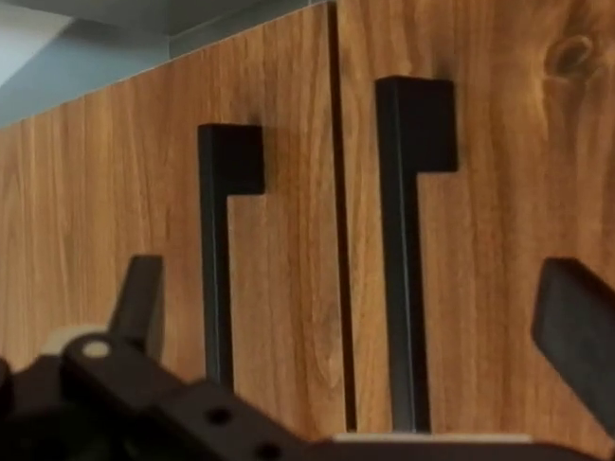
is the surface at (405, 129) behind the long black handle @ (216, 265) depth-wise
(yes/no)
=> No.
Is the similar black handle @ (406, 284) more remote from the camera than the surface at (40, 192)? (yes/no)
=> No.
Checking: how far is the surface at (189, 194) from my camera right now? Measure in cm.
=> 38.1
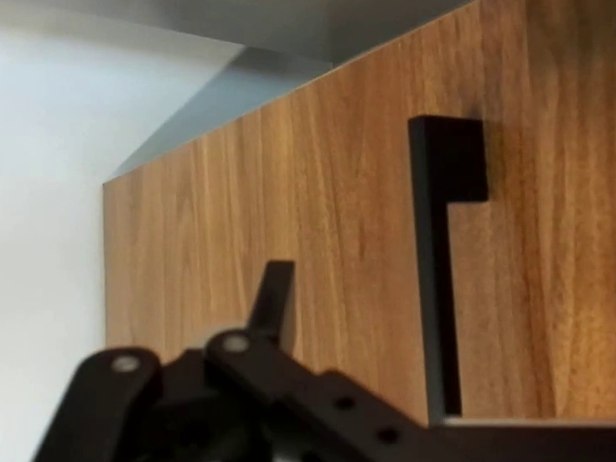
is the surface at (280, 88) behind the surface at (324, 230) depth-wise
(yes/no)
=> Yes.
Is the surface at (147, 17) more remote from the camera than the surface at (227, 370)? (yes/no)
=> Yes.
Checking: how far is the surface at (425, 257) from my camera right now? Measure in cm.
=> 22.7
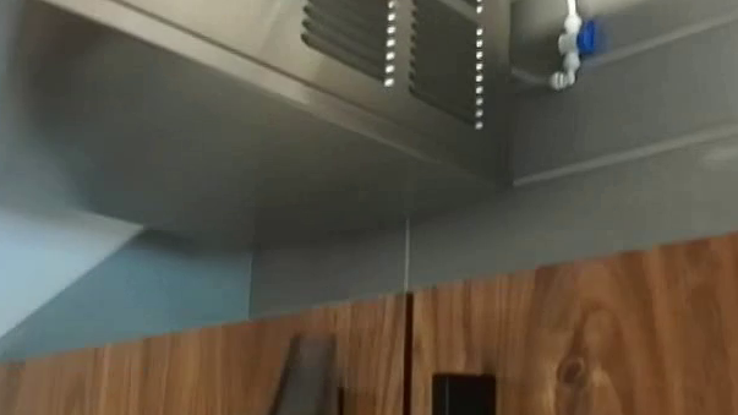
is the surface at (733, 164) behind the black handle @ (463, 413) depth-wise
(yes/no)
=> Yes.
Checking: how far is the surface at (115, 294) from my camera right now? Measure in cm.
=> 100.6
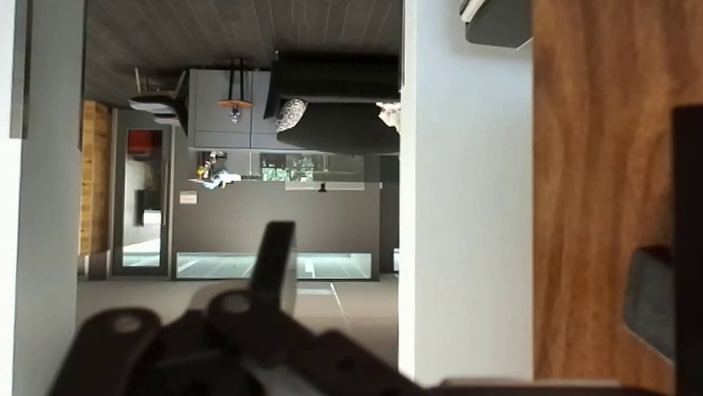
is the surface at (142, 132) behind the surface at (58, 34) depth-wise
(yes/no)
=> Yes.
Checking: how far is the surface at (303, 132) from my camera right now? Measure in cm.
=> 553.3
